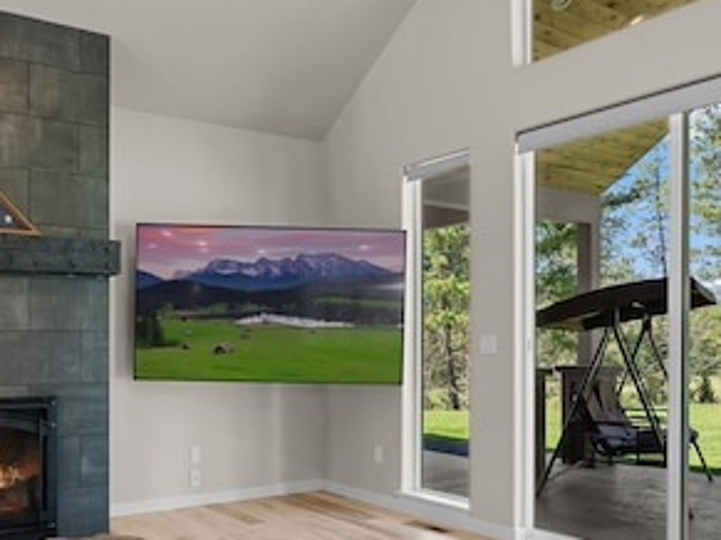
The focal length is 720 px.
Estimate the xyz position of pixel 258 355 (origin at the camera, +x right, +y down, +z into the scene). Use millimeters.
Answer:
(-685, 573, 4737)

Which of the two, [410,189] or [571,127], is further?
[410,189]

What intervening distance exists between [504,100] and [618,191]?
860 mm

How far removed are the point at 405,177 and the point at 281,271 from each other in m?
1.14

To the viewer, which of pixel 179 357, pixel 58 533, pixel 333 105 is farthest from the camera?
pixel 333 105

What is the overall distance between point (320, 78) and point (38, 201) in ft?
7.58

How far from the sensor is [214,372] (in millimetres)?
4662

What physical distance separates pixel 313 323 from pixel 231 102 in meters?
1.72

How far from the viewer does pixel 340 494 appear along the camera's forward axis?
18.0ft

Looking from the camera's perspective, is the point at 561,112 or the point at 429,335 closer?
the point at 561,112

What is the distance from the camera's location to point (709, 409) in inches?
152

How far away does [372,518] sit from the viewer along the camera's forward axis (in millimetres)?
4755

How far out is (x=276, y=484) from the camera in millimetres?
5428

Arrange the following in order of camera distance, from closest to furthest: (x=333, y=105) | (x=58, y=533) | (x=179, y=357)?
1. (x=58, y=533)
2. (x=179, y=357)
3. (x=333, y=105)

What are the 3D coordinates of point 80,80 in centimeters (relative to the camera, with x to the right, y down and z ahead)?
(-170, -114, 430)

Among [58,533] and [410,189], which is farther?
[410,189]

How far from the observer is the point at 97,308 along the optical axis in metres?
4.21

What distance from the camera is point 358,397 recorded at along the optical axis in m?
5.53

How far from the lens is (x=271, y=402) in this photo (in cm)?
549

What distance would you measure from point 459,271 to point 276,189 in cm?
164

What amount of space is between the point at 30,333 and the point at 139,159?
5.28 feet

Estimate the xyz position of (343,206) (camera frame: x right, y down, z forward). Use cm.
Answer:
(-17, -47, 579)

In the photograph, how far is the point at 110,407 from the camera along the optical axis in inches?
177
